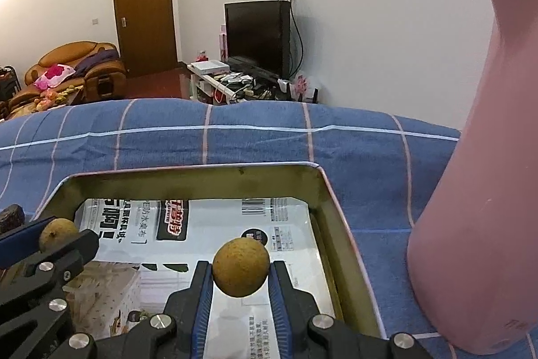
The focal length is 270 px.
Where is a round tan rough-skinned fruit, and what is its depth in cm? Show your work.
Location: (240, 265)
Opposite edges: (241, 237), (241, 297)
Apparent size = 297 − 237 = 60 px
Real size ≈ 2.6 cm
Depth = focal length × real size / apparent size = 270 × 2.6 / 60 = 11.7 cm
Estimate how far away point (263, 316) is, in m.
0.148
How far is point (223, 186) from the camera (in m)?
0.204
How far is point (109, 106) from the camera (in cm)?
26.3
